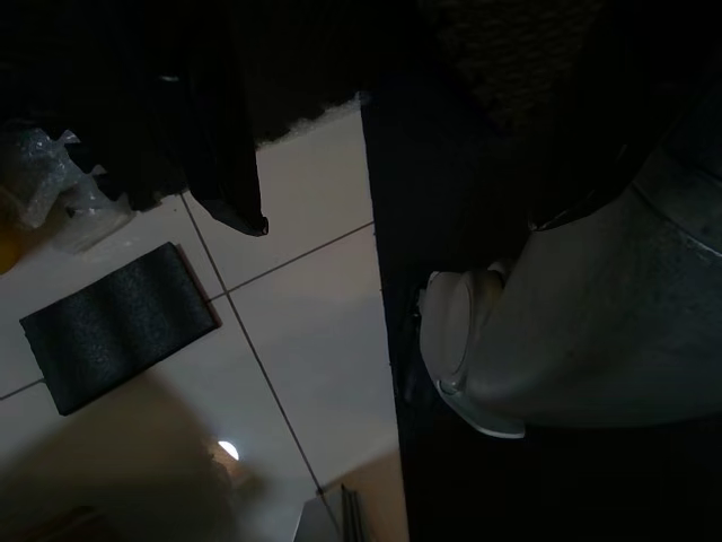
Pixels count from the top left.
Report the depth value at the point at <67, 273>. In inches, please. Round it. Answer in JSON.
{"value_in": 22}
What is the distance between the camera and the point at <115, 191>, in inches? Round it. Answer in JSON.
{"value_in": 22}
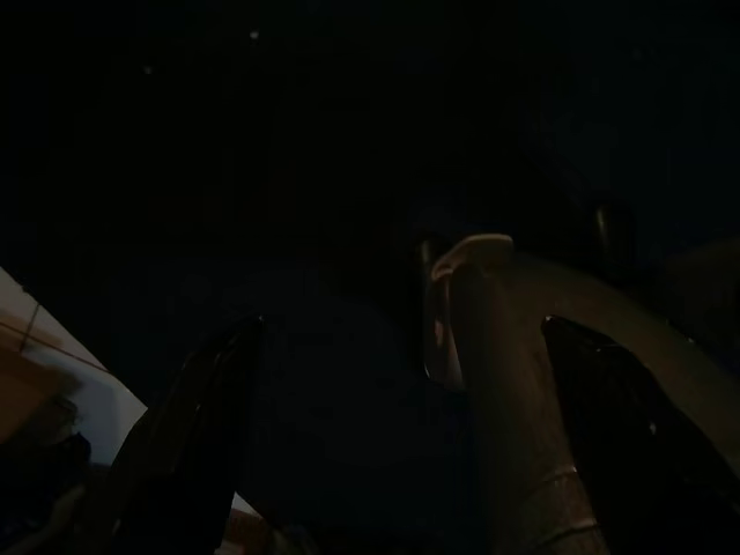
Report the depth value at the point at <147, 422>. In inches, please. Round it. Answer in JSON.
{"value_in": 3}
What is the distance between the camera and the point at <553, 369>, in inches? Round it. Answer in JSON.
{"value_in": 4}
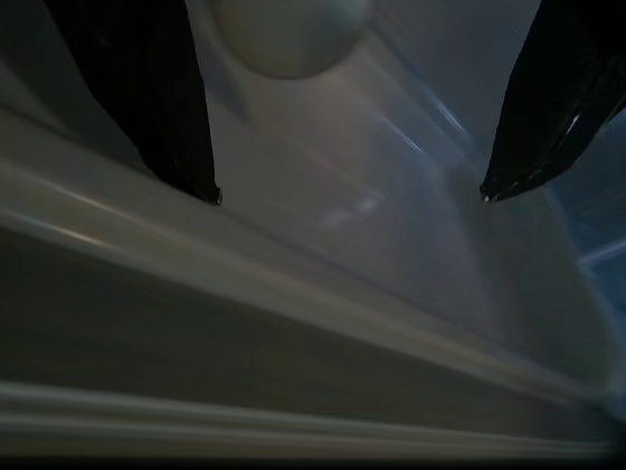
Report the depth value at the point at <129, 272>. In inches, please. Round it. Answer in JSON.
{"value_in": 3}
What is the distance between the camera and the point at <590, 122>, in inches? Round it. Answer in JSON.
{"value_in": 3}
